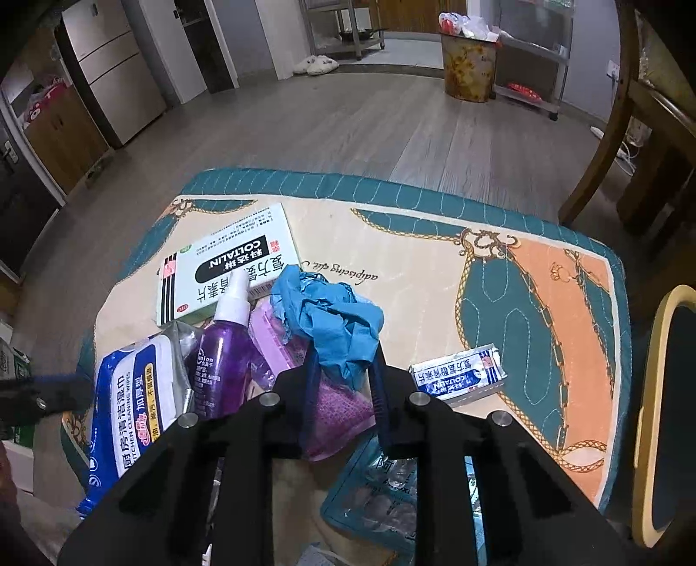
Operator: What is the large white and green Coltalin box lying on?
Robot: The patterned mat
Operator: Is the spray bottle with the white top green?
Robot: No, the spray bottle is purple.
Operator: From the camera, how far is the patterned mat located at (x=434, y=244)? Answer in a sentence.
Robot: It's 191 mm away.
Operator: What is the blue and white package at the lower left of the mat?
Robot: A pack of kitchen cleaning wipes
